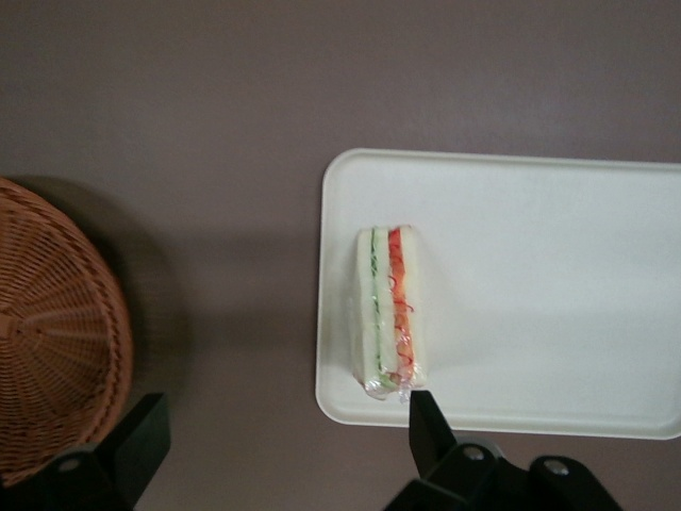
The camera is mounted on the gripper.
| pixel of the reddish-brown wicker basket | (54,330) |
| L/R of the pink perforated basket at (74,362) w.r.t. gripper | Can't see any pink perforated basket. |
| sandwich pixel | (391,309) |
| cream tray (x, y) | (543,287) |
